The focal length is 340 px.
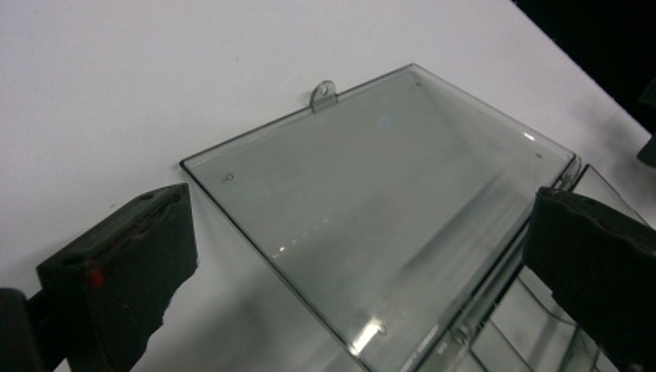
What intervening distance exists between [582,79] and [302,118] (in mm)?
346

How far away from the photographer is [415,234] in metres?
0.18

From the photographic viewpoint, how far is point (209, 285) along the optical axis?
0.13 meters

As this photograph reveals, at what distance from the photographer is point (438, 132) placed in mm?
230

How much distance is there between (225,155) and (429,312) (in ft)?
0.41

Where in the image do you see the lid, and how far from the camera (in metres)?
(387, 225), 0.178 metres

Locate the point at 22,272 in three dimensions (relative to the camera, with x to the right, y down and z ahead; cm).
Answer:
(-10.5, 2.9, 11.5)

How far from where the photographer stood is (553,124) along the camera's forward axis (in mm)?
294

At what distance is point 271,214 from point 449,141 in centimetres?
13.9

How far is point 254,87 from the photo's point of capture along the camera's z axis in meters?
0.19

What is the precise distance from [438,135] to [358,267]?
117 millimetres

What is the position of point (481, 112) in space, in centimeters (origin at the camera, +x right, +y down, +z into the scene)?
(12.1, -5.8, 26.3)

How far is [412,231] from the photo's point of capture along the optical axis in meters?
0.18

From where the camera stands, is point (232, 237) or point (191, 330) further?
point (232, 237)

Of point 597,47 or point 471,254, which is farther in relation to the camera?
point 597,47

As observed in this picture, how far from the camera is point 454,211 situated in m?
0.20

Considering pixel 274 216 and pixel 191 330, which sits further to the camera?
pixel 274 216

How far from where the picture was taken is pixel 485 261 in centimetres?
19.0
